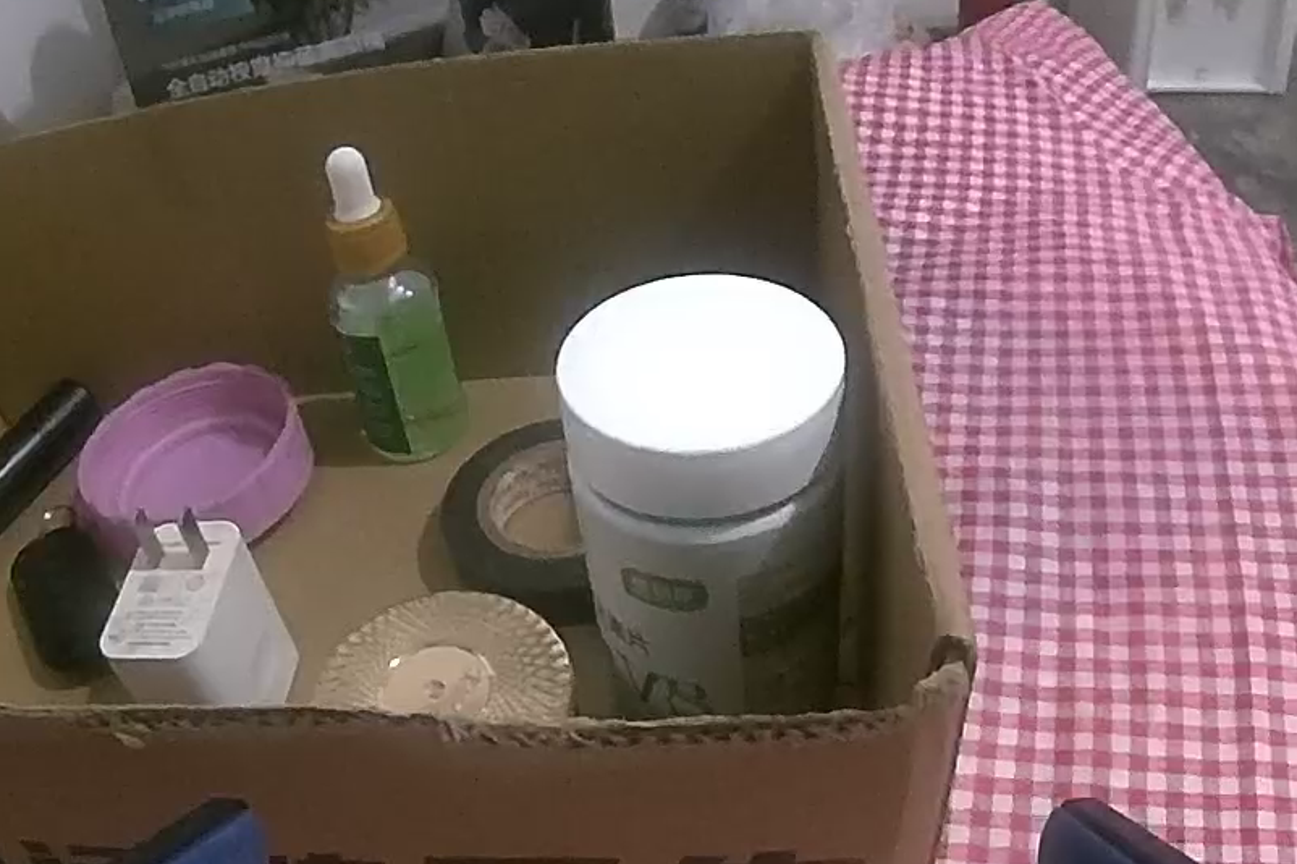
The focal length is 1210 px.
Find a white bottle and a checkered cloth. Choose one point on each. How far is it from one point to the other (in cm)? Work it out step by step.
White bottle: pixel (707, 387), depth: about 19.4 cm
Checkered cloth: pixel (1246, 635), depth: about 27.3 cm
Difference across the image: about 14.5 cm
Depth difference = 27.3 - 19.4 = 7.9 cm
Straight-line distance = sqrt(difference across the image^2 + depth difference^2) = sqrt(14.5^2 + 7.9^2) = 16.5 cm
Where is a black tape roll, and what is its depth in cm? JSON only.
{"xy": [508, 510], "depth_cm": 31.8}
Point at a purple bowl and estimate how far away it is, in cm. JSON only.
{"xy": [212, 445], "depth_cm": 35.5}
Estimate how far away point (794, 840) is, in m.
0.170
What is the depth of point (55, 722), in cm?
15.4
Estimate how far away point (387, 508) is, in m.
0.334
